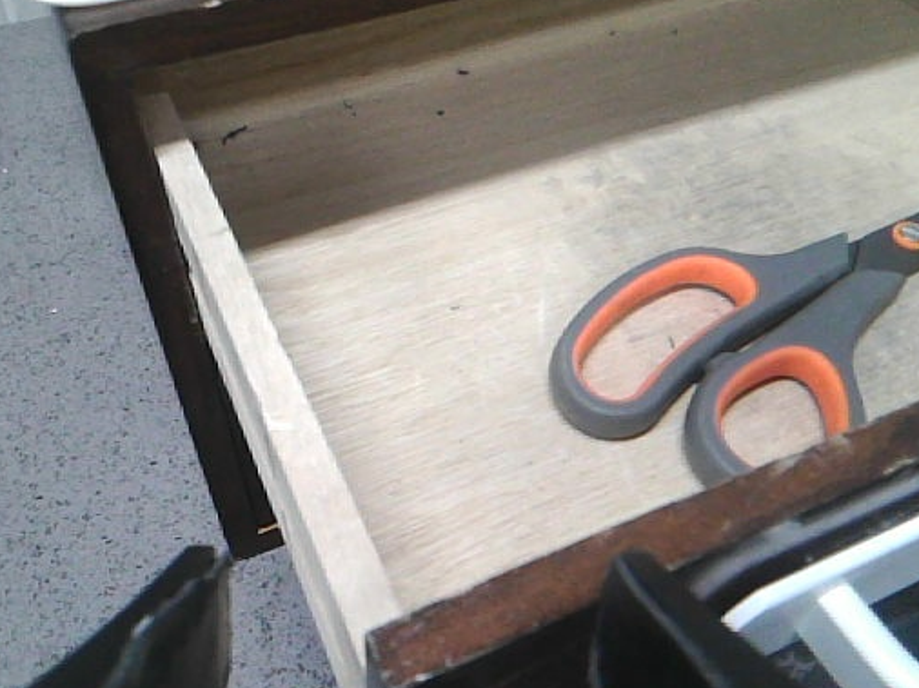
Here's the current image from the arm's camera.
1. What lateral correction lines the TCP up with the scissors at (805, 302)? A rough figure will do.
11 cm right
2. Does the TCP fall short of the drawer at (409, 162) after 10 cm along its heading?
yes
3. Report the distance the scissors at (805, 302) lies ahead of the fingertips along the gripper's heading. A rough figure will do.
15 cm
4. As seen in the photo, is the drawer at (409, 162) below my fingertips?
no
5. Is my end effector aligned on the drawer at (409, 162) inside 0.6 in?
no
